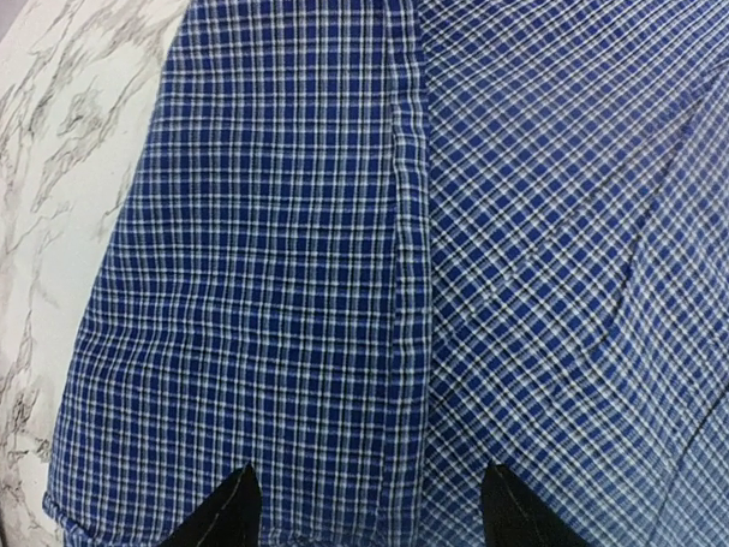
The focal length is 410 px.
am i right that pixel (x=45, y=350) is further from camera than pixel (x=255, y=470)
Yes.
Depth estimate for pixel (x=500, y=287), please.
Approximately 0.123 meters.
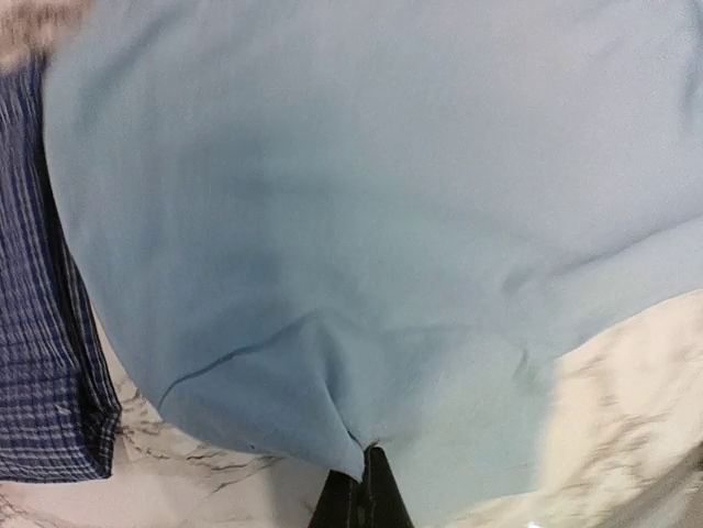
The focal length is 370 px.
am i right that pixel (x=91, y=494) is further from camera than pixel (x=662, y=437)
No.
Depth estimate for pixel (x=379, y=164), please.
Approximately 0.166 meters.
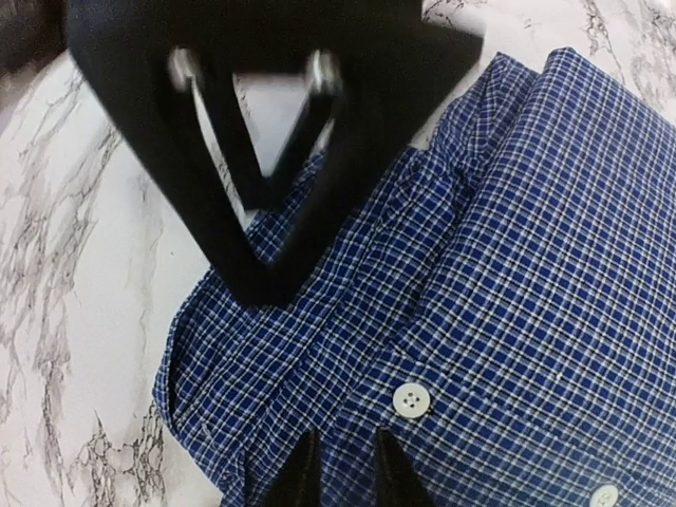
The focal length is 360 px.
am i right that pixel (x=431, y=258) is further from camera than pixel (x=55, y=301)
No.
Depth estimate for pixel (x=192, y=248), please.
Approximately 0.177 meters.
